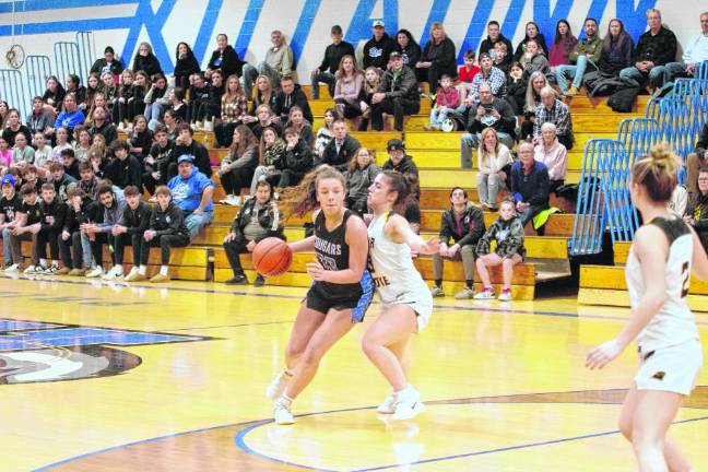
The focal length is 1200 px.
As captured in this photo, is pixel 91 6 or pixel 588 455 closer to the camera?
pixel 588 455

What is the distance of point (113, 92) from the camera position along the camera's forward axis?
2070 centimetres

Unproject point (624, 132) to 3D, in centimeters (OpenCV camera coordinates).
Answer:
(323, -123, 1436)

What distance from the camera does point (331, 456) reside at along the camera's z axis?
5.30m

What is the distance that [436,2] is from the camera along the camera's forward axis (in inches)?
749

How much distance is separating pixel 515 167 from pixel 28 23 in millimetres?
14043

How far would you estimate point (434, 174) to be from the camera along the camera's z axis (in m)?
16.2

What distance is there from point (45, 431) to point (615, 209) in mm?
8679

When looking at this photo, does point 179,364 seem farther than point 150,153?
No

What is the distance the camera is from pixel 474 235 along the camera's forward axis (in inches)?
524

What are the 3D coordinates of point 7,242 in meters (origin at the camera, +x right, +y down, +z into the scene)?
(-5.19, 0.09, 17.97)

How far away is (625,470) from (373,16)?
15283 millimetres

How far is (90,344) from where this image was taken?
914 cm

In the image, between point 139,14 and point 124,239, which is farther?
point 139,14

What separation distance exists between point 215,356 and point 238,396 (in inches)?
65.7

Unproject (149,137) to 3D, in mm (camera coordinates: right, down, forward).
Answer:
(-3146, -1518, 18438)

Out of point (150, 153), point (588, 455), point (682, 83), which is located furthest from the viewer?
point (150, 153)

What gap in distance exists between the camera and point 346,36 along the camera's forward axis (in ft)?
65.2

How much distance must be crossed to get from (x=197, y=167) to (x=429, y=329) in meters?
7.23

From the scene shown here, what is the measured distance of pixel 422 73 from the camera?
18.2m

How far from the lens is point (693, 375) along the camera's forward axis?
4.07 meters

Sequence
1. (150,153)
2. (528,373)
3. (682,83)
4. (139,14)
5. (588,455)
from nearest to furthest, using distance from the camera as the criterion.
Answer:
(588,455) < (528,373) < (682,83) < (150,153) < (139,14)

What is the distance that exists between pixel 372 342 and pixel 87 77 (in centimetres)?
1741
